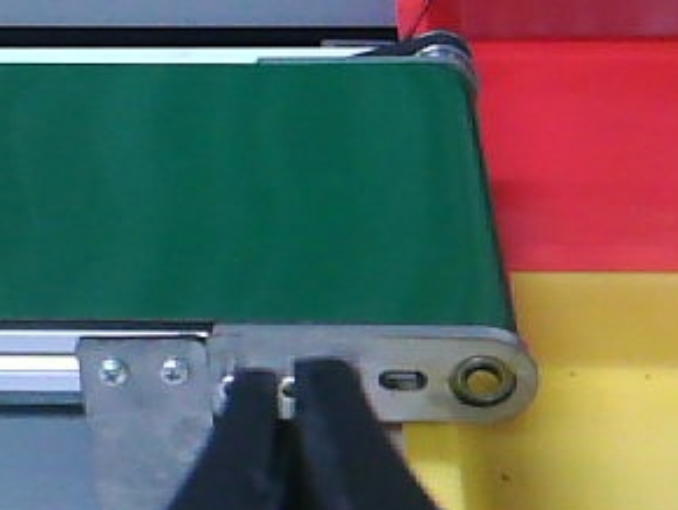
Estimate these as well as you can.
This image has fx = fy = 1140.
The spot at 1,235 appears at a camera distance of 32.8 cm.
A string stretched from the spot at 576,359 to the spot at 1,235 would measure 18.2 cm.
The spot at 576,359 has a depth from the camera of 37.1 cm.
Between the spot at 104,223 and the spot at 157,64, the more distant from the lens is the spot at 157,64.
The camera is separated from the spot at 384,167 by 35.1 cm.
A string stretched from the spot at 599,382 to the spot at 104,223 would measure 16.1 cm.
